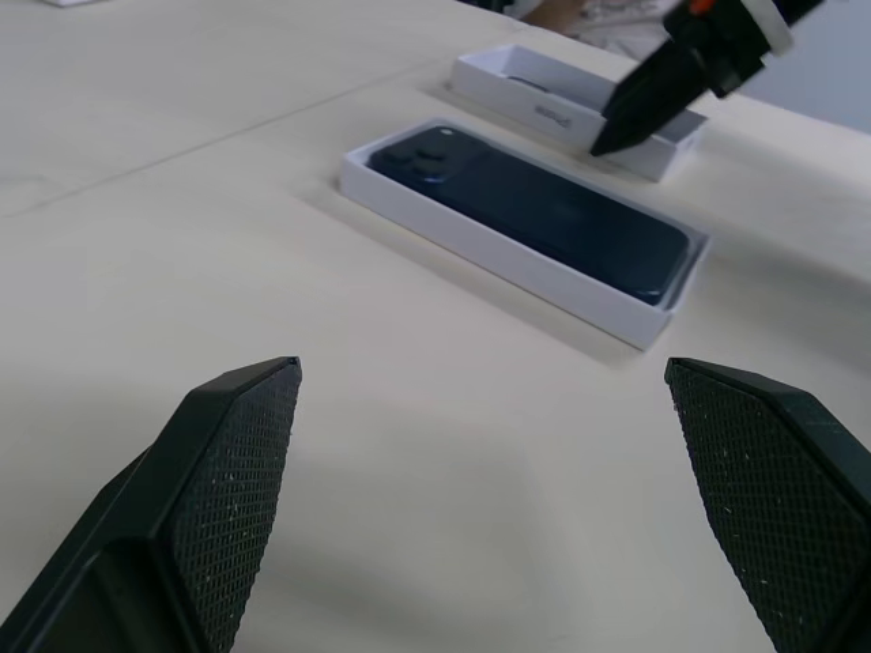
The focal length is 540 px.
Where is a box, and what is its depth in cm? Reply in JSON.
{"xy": [618, 313], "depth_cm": 22.6}
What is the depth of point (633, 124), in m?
0.35
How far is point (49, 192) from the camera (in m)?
0.24
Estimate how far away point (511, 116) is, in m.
0.41
